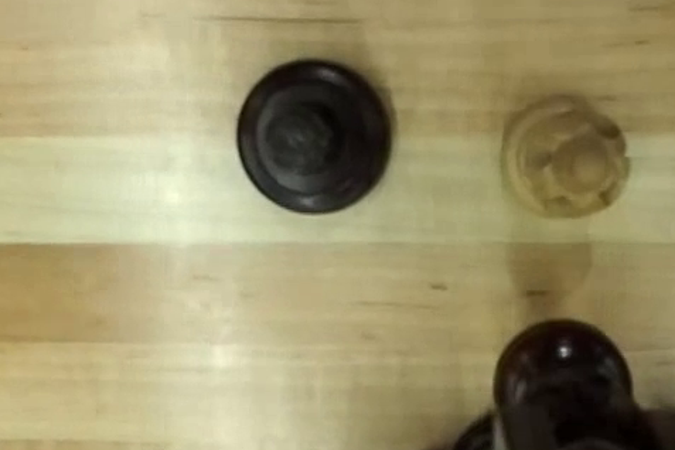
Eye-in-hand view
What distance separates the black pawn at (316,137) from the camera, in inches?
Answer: Somewhere near 9.4 in.
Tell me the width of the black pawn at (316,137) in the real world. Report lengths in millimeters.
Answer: That'd be about 36 mm.
